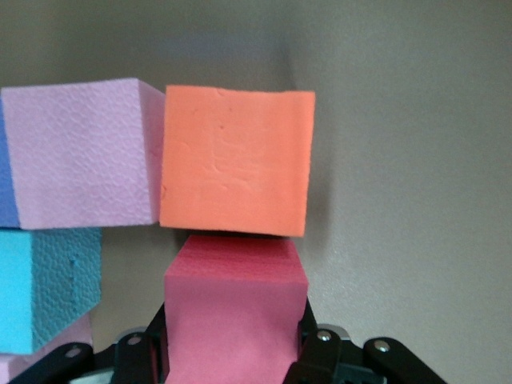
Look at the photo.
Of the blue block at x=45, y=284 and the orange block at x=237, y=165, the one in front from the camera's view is the orange block.
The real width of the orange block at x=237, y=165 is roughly 6 centimetres.
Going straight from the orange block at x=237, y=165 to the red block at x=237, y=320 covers 6 centimetres.
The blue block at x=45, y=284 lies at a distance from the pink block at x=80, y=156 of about 7 centimetres.
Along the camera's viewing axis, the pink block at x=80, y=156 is 13 centimetres out.
